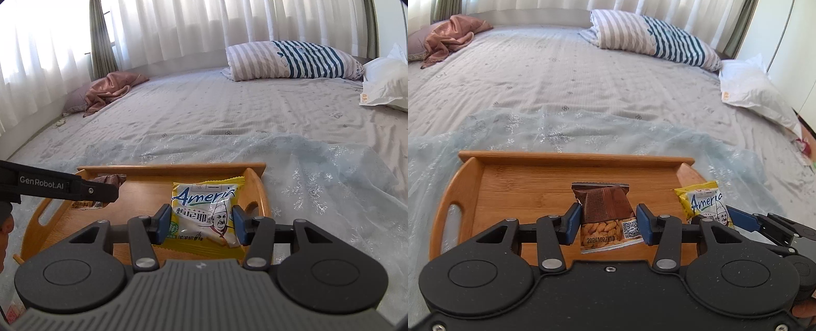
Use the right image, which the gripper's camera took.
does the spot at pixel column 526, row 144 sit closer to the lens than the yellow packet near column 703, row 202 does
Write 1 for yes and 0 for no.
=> 0
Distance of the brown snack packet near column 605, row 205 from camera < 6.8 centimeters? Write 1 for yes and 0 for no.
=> 0
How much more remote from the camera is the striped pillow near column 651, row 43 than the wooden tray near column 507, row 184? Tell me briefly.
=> About 63.6 centimeters further away.
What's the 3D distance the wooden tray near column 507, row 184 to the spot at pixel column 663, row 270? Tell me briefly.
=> Close to 22.1 centimeters.
